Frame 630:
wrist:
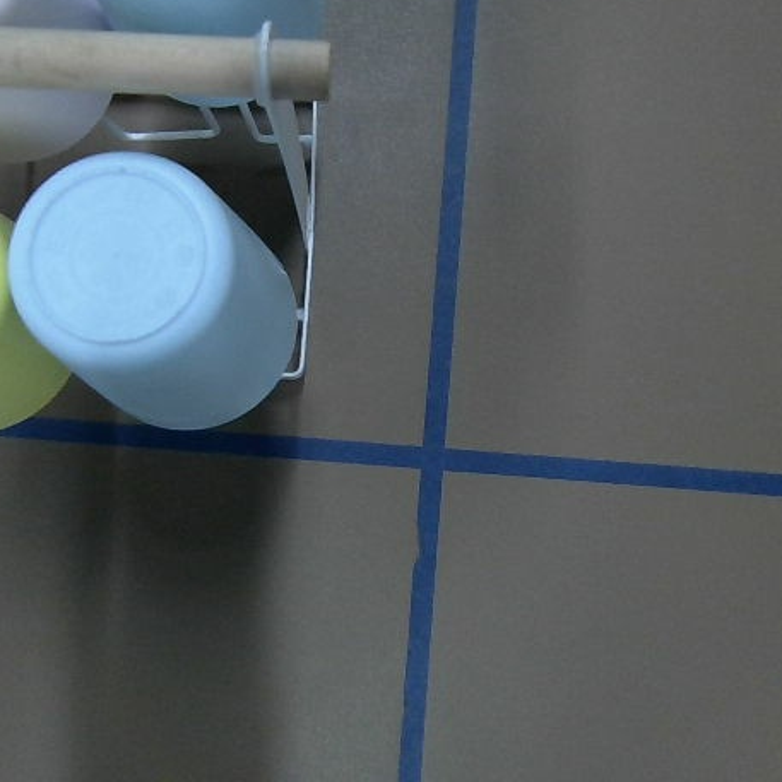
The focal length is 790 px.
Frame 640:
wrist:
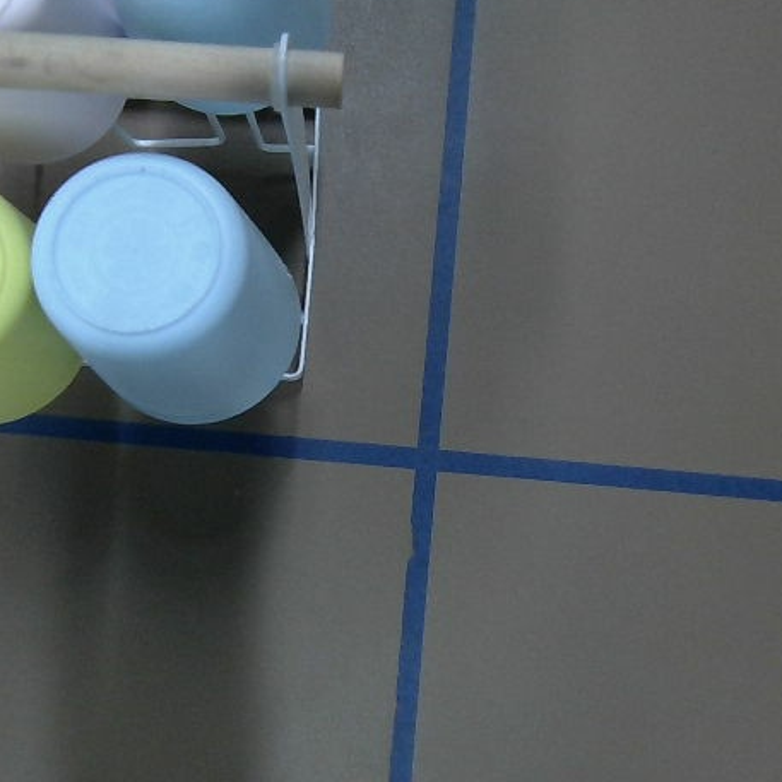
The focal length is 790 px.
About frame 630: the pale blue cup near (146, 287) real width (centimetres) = 5.9
